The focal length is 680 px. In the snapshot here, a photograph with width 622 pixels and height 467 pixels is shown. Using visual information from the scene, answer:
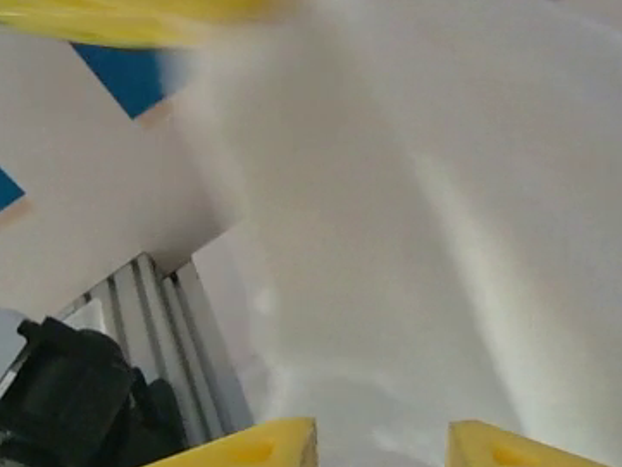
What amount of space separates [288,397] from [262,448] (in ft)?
1.340

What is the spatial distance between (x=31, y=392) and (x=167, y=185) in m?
0.359

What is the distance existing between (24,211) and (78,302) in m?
0.114

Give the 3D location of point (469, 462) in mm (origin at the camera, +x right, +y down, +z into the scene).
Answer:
(18, 26, 77)

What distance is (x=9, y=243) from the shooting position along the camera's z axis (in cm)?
69.1

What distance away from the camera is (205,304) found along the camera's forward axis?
24.72 inches

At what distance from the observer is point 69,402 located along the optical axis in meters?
0.391

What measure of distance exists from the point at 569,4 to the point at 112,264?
1.809ft

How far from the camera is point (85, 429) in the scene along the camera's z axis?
1.291 feet

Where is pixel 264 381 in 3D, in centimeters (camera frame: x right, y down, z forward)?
(-3.3, 10.9, 50.8)

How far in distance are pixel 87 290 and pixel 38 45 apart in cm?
25.8

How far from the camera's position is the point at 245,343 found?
1.808 feet

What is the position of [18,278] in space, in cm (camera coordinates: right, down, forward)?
(-29.3, 4.5, 71.1)

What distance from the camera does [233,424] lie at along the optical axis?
0.496 m

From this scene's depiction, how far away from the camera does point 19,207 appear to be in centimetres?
67.8

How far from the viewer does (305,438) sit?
8.6cm

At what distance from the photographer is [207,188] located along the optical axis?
0.731m
